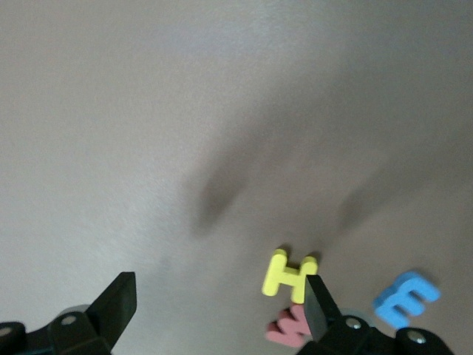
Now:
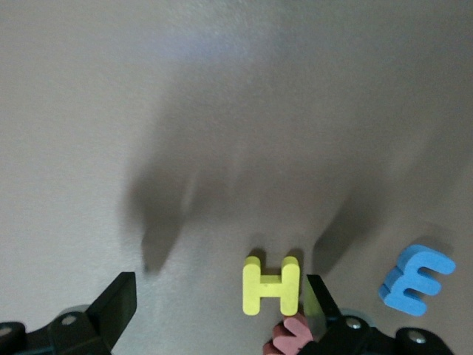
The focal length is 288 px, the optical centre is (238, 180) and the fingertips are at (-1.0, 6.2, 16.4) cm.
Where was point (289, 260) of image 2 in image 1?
[309, 259]
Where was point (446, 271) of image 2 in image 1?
[431, 298]
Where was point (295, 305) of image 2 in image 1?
[305, 296]
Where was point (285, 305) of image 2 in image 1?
[297, 294]
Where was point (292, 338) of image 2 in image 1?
[294, 322]
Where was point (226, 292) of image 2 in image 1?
[252, 273]
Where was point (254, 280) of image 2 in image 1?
[278, 268]
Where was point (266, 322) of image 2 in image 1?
[276, 305]
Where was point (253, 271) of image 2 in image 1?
[280, 261]
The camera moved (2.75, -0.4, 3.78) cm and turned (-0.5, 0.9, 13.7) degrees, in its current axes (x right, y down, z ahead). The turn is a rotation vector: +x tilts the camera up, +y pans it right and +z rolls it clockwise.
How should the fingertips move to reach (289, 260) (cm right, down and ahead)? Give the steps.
In image 1: (309, 259)
Lens distortion: small
Without the rotation = (309, 259) rotated by (0.5, -0.9, -13.7) degrees = (320, 238)
Disparity in x = 320 - 289 = 31 px
Pixels from centre = 320 - 238 = 82 px
Depth = (focal length × move right - pixels from centre × move ahead) / disparity = (288 × 2.75 - 82 × 3.78) / 31 = (792 - 309.96) / 31 = 482.04 / 31 = 15.5 cm
Right of the camera = (x - centre x) × depth / focal length = (289 - 238) × 15.5 / 288 = 2.7 cm
Down from the camera = (y - centre y) × depth / focal length = (260 - 180) × 15.5 / 288 = 4.3 cm
From the fingertips = (right, down, depth) - fingertips = (2.7, 4.3, 15.5) - (-1.0, 6.2, 16.4) = (3.7, -1.9, -0.9) cm
Between the fingers? no
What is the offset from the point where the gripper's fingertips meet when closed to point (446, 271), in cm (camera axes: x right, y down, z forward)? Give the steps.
In image 1: (431, 298)
Lens distortion: small
Without the rotation = (431, 298) rotated by (0.5, -0.9, -13.7) degrees = (446, 246)
Disparity in y = 246 - 271 = -25 px
Pixels from centre = 246 - 180 = 66 px
Depth = (focal length × move down - pixels from centre × move ahead) / disparity = (288 × (-0.4) - 66 × 3.78) / (-25) = (-115.2 - 249.48) / (-25) = -364.68 / (-25) = 14.6 cm
Right of the camera ≈ 10.7 cm
Down from the camera ≈ 4.7 cm
From the fingertips = (right, down, depth) - fingertips = (10.7, 4.7, 14.6) - (-1.0, 6.2, 16.4) = (11.7, -1.5, -1.8) cm
Between the fingers? no
